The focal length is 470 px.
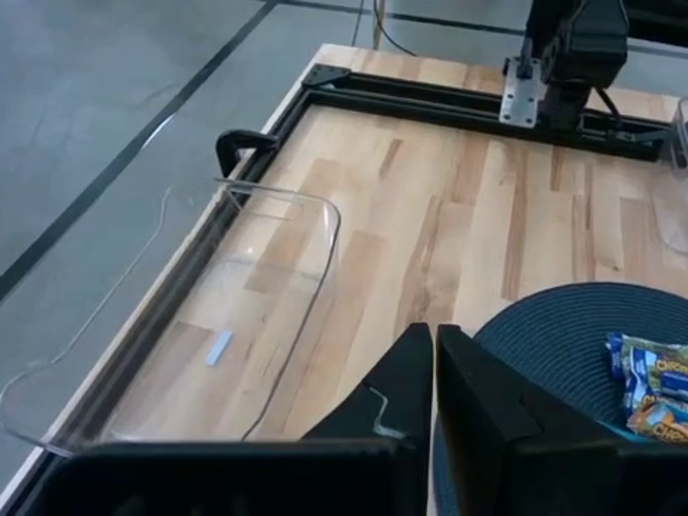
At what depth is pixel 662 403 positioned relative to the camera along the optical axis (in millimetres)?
349

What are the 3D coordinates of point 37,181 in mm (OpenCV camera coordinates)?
(-1284, -323, 2091)

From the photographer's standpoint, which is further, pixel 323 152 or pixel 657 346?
pixel 323 152

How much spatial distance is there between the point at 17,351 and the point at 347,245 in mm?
1496

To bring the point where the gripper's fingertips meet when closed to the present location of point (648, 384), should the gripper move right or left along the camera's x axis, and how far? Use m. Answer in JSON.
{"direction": "right", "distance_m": 0.246}

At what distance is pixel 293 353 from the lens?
454 mm

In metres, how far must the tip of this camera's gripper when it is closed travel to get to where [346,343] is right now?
0.358

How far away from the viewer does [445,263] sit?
515 mm

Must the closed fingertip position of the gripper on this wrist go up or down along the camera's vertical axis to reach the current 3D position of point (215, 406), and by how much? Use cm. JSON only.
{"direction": "down", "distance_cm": 11.2}

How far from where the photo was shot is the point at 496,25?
2.686m

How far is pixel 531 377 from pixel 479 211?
22.3 cm

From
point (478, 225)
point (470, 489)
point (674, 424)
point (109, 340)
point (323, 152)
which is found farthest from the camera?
point (323, 152)

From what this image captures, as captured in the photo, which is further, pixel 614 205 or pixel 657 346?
pixel 614 205

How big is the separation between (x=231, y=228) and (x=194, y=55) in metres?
2.484

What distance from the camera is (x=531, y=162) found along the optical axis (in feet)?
2.011

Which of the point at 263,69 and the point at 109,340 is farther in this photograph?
the point at 263,69

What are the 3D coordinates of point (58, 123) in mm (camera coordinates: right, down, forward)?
(-1345, -634, 2336)

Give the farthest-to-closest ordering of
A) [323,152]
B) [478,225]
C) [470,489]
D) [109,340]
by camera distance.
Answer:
[323,152] > [478,225] > [109,340] > [470,489]

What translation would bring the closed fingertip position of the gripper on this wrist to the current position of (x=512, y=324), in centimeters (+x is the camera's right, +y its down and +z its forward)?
(15.0, 4.7, 34.8)

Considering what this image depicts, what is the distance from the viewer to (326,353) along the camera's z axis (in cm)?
45.4

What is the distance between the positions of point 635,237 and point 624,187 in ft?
0.293

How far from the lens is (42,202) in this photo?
2.006 m

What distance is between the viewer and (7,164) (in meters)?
2.169

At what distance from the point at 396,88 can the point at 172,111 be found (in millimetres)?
1915

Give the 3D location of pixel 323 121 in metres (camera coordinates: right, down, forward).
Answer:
(-0.029, -0.202, 0.694)

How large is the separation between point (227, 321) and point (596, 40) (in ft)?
1.673

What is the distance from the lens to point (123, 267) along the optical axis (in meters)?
1.763
